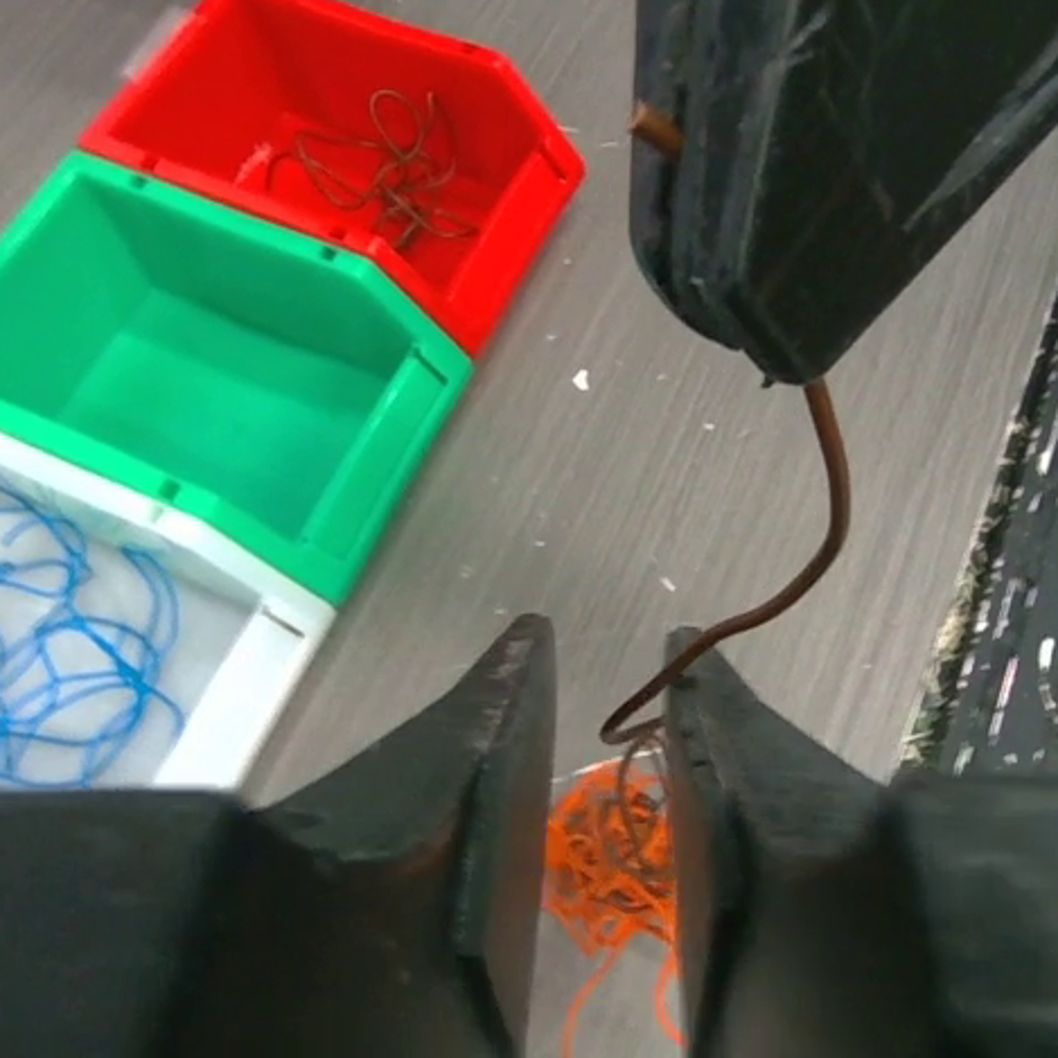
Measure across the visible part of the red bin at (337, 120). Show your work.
True span ≈ 18.2 cm
Edges: (174, 38), (544, 236)
Apparent span = √((544 - 174)² + (236 - 38)²) = 420 px
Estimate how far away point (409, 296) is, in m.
0.397
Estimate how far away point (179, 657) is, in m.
0.395
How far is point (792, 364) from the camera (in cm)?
6.7
